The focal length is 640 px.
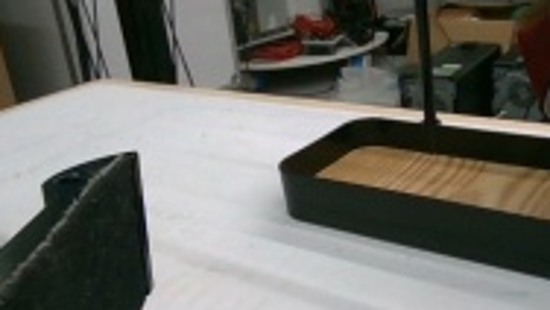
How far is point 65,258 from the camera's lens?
0.079 metres

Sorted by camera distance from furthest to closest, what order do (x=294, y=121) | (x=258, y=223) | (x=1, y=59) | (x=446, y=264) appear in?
(x=1, y=59), (x=294, y=121), (x=258, y=223), (x=446, y=264)

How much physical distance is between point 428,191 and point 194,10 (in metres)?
2.336

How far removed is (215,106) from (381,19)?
290.1 centimetres

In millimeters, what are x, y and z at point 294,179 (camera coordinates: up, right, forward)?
(-14, 12, 357)

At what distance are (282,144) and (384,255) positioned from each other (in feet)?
0.618

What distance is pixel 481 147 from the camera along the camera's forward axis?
1.255ft

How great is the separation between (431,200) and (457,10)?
2.747 m

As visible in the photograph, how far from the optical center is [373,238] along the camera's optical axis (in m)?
0.336

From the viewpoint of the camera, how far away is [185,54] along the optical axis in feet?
8.512

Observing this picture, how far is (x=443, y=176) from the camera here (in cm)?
37.4

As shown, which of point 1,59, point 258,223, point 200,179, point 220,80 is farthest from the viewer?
point 220,80

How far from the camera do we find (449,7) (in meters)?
2.937

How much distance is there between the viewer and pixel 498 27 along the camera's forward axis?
2450 millimetres

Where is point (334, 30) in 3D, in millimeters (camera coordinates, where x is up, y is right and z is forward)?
(604, 298, 3088)

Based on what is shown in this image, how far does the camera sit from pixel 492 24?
97.26 inches

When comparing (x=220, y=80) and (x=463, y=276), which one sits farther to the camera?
(x=220, y=80)

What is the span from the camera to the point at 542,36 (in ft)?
1.088

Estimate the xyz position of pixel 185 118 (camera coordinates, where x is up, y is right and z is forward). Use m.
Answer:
(0.033, -0.079, 0.592)

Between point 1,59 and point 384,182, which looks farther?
point 1,59

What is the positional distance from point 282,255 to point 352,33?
295.4 centimetres

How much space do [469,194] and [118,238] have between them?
286 mm

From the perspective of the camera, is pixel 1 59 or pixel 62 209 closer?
pixel 62 209
